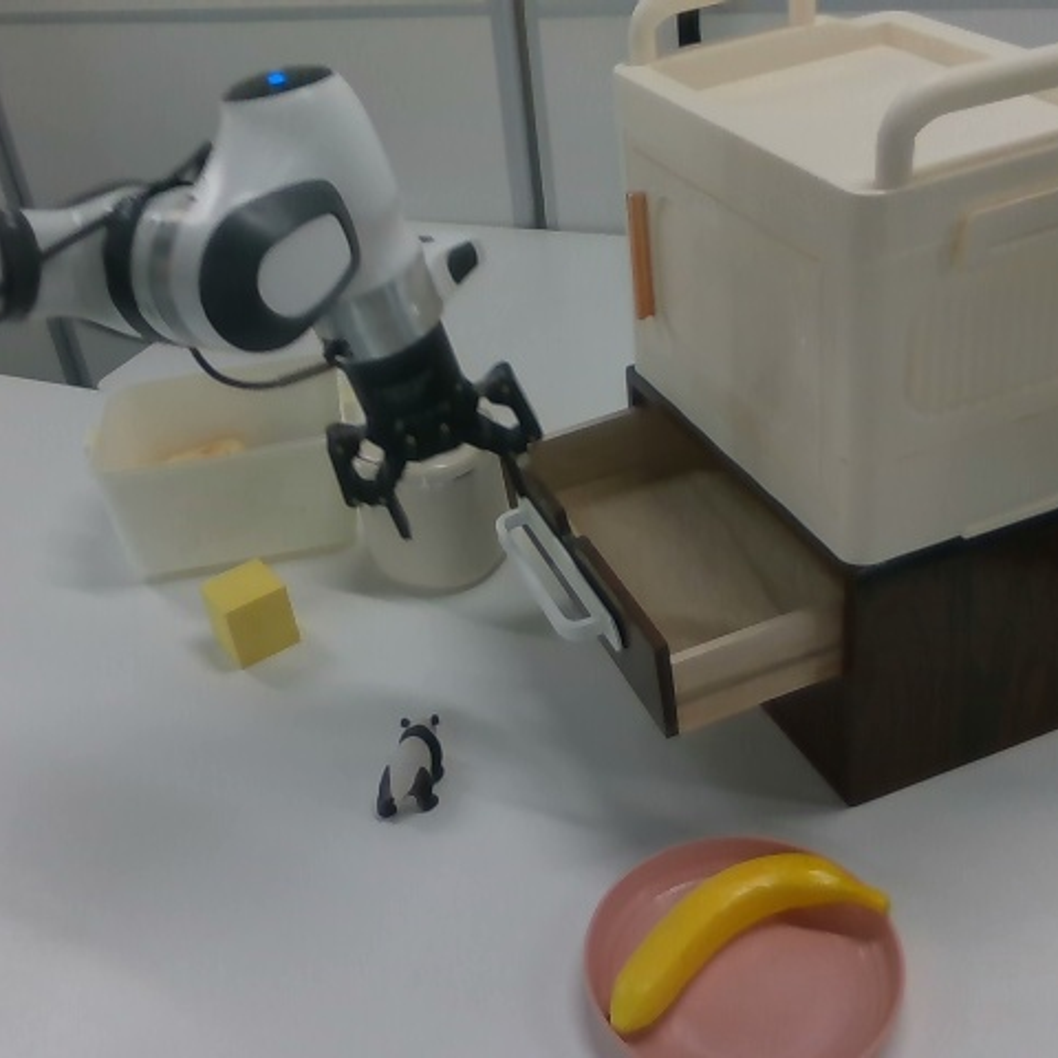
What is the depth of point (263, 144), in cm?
76.0
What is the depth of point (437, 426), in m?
0.928
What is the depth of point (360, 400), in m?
0.907
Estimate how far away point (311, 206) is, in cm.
76.1
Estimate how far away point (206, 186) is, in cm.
75.9
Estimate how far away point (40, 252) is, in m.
0.771
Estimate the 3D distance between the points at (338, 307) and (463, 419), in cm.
14.0
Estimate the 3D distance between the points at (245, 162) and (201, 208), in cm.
3.7
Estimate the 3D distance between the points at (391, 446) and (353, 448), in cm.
2.7
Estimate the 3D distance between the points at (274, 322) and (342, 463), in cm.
19.8
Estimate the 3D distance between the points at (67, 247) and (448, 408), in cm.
27.5
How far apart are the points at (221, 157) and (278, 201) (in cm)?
4.5
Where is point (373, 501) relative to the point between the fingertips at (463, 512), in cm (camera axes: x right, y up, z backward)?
-6.5, 0.8, 2.7
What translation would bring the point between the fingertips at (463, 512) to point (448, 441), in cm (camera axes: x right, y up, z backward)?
-1.0, 4.9, 5.3
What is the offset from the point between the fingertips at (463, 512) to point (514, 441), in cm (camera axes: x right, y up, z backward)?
3.7, 5.0, 3.9
